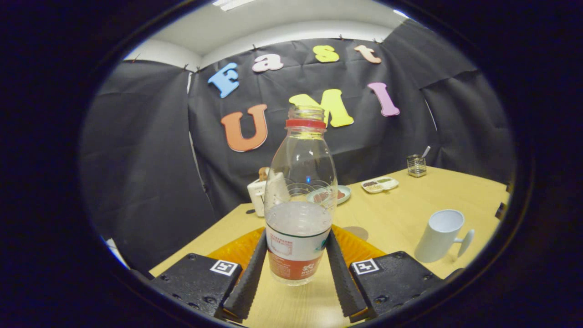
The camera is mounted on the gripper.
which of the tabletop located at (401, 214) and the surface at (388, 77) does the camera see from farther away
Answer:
surface at (388, 77)
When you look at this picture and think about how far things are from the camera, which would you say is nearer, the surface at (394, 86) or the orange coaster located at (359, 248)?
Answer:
orange coaster located at (359, 248)
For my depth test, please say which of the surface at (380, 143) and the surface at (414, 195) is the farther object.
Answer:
surface at (380, 143)
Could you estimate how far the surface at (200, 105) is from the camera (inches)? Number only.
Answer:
32.9
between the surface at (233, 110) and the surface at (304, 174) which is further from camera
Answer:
surface at (233, 110)
